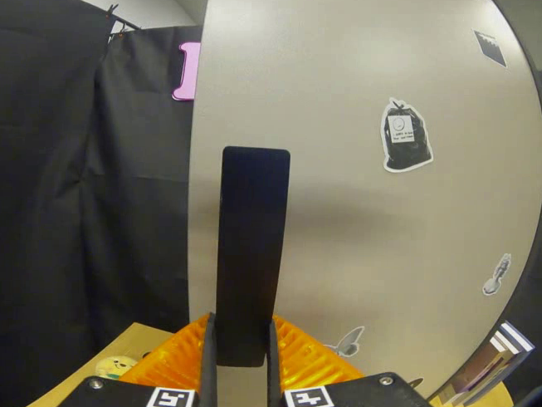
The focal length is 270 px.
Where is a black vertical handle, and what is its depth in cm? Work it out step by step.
Position in the image: (252, 243)
Endpoints: (218, 255), (280, 259)
Size in the image = √((280 - 218)² + (259 - 255)²) = 62 px
Physical size ≈ 2.9 cm
Distance from the camera = focal length · physical size / size in the image = 270 · 2.9 / 62 = 12.6 cm
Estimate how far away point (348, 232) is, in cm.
16.9
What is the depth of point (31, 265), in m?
0.657
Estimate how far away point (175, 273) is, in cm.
81.9
